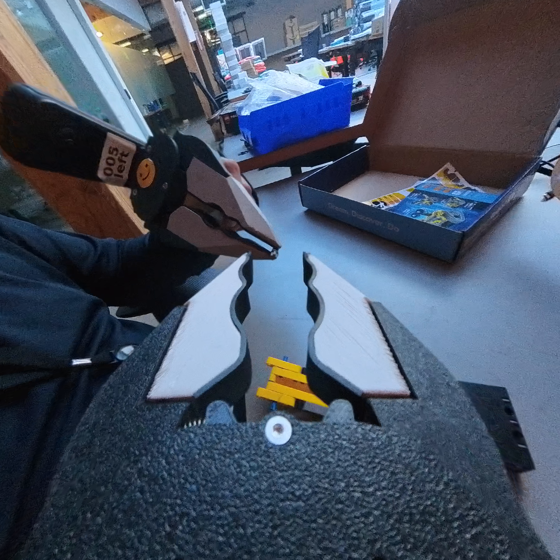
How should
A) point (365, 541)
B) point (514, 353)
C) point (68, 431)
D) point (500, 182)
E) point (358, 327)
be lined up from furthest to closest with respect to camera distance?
point (500, 182)
point (514, 353)
point (68, 431)
point (358, 327)
point (365, 541)

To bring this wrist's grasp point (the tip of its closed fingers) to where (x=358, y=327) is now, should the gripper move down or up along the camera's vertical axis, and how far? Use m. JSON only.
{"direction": "down", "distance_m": 0.031}

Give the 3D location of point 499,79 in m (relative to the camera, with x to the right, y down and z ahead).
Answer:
(0.362, -0.331, 0.387)

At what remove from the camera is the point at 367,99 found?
0.762 meters

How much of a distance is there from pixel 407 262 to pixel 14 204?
4711 mm

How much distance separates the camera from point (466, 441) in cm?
5.4

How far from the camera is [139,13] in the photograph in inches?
192.43

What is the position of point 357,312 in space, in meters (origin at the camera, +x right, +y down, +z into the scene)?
(0.030, 0.013, 0.091)

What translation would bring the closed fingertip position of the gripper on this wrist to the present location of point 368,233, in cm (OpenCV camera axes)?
(16.1, -7.1, 27.4)

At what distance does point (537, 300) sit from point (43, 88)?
107.5cm

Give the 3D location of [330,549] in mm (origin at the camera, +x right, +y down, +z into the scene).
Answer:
(8, 43, 37)

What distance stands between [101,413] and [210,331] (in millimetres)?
35

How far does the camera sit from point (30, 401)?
204 millimetres

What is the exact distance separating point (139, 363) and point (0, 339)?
255 mm

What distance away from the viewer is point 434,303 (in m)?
0.298

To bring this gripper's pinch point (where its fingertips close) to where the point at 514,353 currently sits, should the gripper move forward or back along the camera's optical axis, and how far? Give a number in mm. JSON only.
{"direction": "forward", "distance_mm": 85}

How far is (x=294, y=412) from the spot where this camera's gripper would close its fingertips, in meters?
0.182

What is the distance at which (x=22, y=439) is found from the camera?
0.613ft

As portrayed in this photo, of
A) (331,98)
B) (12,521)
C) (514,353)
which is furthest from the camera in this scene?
(331,98)

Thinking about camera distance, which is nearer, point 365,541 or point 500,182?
point 365,541

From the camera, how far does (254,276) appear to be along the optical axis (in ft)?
1.379

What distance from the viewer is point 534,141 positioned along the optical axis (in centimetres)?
36.5

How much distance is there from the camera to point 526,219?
14.11 inches

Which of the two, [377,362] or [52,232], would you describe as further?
[52,232]

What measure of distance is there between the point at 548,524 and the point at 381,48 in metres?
3.900

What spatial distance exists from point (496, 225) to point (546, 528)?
0.360m

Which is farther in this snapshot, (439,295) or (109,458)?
(439,295)
